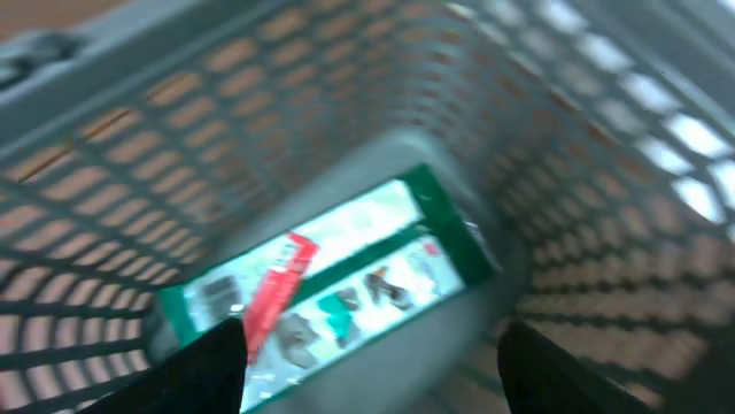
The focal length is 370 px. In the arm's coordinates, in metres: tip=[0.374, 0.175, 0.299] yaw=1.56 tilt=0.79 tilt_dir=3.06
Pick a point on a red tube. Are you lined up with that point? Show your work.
Red tube: at (273, 286)
Where the gripper would land if it went straight down: (346, 337)
Error right in the image ~ -0.071 m
Error up in the image ~ 0.044 m
Image right, in the arm's axes = (cos(yaw), sin(yaw)) = (cos(1.56), sin(1.56)) = (0.011, 1.000)
Image up, in the arm's axes = (-sin(yaw), cos(yaw)) = (-1.000, 0.011)
Move = error right * image right + error up * image up = -0.071 * (0.011, 1.000) + 0.044 * (-1.000, 0.011) = (-0.045, -0.071) m
Target = tip + move = (0.374, 0.175) + (-0.045, -0.071) = (0.329, 0.104) m
Distance to move = sqrt((-0.045)**2 + (-0.071)**2) = 0.084 m
Lined up (within 0.02 m)? 0.084 >= 0.02, so no
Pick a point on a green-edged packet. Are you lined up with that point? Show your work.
Green-edged packet: at (379, 265)
Where the gripper would land if it went straight down: (346, 337)
Error right in the image ~ 0.030 m
Error up in the image ~ 0.068 m
Image right, in the arm's axes = (cos(yaw), sin(yaw)) = (cos(1.56), sin(1.56)) = (0.011, 1.000)
Image up, in the arm's axes = (-sin(yaw), cos(yaw)) = (-1.000, 0.011)
Move = error right * image right + error up * image up = 0.030 * (0.011, 1.000) + 0.068 * (-1.000, 0.011) = (-0.068, 0.031) m
Target = tip + move = (0.374, 0.175) + (-0.068, 0.031) = (0.306, 0.206) m
Distance to move = sqrt((-0.068)**2 + 0.031**2) = 0.075 m
Lined up (within 0.02 m)? 0.075 >= 0.02, so no
